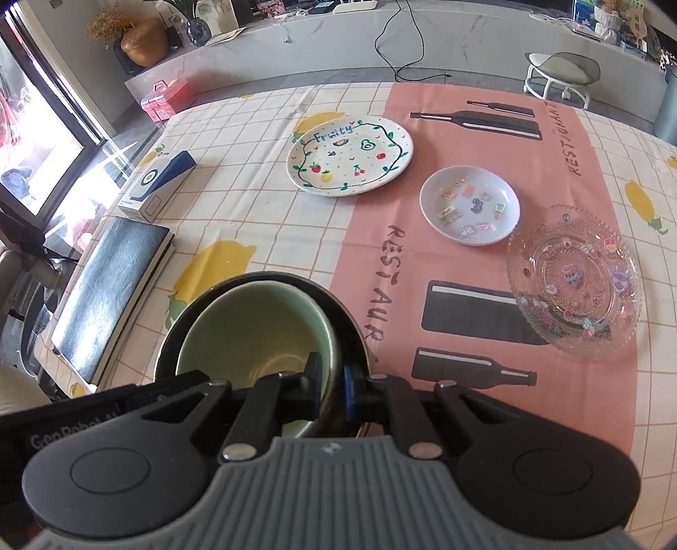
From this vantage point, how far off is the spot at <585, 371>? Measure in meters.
Roughly 0.186 meters.
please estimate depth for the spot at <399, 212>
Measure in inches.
Roughly 11.5 inches.
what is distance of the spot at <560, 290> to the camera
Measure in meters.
Roughly 0.221 meters.
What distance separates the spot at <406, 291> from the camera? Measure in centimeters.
Roughly 25.5 centimeters.
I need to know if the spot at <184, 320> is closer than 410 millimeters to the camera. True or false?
True.
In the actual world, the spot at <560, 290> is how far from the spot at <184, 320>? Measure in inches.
Roughly 11.2 inches.
